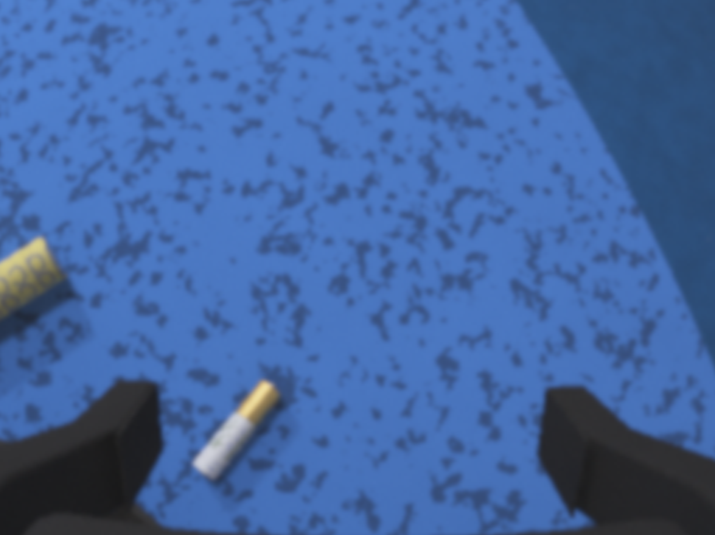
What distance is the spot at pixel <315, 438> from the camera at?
Roughly 25.0 centimeters
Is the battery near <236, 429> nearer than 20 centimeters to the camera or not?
No
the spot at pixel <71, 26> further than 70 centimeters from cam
No
